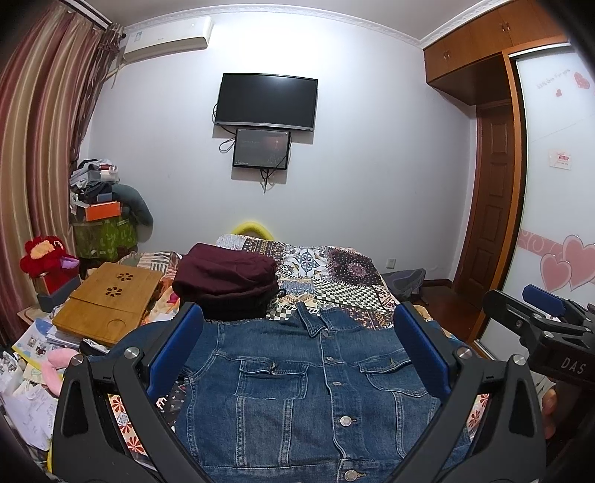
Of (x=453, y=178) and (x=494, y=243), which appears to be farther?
(x=453, y=178)

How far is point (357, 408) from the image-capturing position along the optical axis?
0.250m

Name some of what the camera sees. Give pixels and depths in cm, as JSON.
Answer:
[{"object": "denim jacket", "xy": [298, 383], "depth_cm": 34.4}, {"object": "bed", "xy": [346, 275], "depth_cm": 97.3}]

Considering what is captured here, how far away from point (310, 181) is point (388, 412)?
162.9 cm

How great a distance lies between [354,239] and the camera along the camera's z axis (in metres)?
1.899

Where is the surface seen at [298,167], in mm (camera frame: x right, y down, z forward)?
(5, -547, 1673)

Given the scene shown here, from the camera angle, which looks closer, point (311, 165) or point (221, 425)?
point (221, 425)

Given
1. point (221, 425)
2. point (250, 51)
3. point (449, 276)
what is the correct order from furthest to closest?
1. point (449, 276)
2. point (250, 51)
3. point (221, 425)

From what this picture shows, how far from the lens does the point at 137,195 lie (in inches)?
54.84

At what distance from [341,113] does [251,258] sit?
4.918 ft

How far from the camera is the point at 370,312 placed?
0.703m

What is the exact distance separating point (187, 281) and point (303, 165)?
4.571 feet

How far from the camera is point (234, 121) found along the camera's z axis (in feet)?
4.751

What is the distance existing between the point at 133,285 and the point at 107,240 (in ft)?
2.626

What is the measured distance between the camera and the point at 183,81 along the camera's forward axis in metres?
1.338

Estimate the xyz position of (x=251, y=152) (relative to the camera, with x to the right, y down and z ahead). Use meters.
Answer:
(-0.330, -0.617, 1.530)

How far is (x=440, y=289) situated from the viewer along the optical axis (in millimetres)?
2074

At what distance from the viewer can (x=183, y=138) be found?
1487 millimetres
